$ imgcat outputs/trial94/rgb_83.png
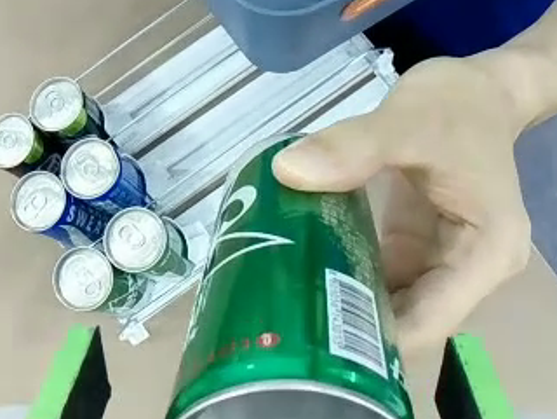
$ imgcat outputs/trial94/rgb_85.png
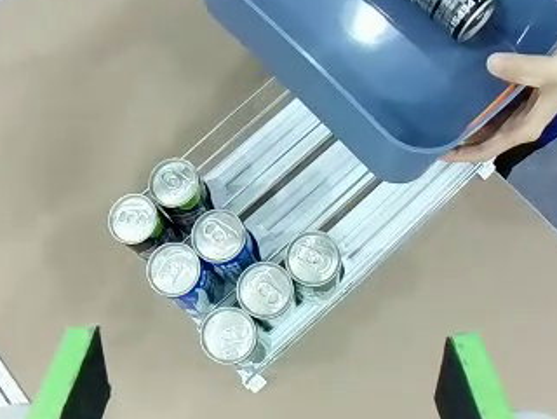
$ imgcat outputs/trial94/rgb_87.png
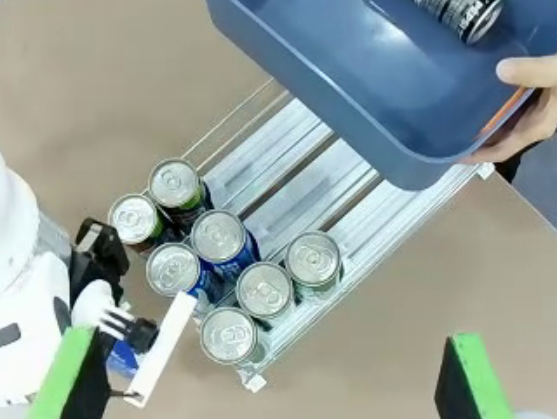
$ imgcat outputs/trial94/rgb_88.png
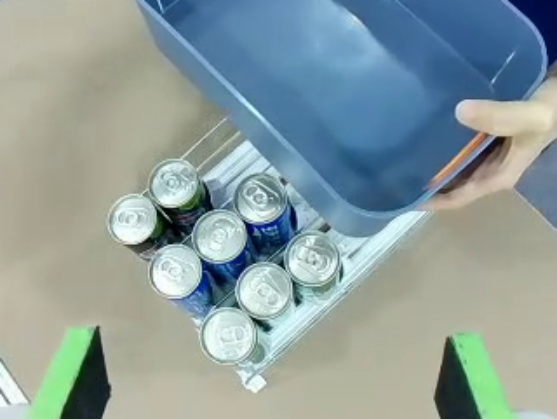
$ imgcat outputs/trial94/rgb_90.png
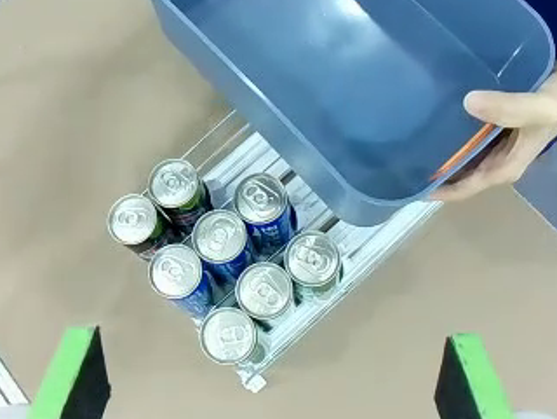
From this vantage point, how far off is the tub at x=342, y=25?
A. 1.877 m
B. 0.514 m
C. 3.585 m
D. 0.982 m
B.
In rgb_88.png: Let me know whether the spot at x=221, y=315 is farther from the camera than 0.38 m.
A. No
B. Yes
B.
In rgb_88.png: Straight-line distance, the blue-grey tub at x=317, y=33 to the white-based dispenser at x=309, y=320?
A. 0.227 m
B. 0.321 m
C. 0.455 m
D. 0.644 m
B.
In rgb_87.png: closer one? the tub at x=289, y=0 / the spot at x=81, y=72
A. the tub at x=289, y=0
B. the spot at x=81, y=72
A.
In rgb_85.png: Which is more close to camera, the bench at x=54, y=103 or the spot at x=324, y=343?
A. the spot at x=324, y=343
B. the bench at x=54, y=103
A.
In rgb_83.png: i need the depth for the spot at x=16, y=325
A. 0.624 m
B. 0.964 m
A.
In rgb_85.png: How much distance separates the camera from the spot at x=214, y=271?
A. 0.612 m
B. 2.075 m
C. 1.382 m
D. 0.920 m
A.
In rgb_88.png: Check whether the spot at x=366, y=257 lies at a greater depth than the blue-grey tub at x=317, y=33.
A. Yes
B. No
A.
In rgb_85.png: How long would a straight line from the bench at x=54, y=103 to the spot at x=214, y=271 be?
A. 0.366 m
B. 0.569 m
A.
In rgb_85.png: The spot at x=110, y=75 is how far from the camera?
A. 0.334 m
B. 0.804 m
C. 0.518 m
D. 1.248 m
B.
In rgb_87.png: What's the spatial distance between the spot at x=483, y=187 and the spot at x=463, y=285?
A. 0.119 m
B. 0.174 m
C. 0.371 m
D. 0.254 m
A.
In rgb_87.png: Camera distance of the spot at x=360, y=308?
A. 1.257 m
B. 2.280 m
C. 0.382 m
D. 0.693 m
D.
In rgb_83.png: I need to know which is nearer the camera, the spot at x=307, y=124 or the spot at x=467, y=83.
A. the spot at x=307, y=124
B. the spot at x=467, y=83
B.
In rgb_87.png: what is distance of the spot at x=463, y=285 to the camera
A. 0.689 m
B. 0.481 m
A.
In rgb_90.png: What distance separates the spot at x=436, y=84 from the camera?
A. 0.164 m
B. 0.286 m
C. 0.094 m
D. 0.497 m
D.
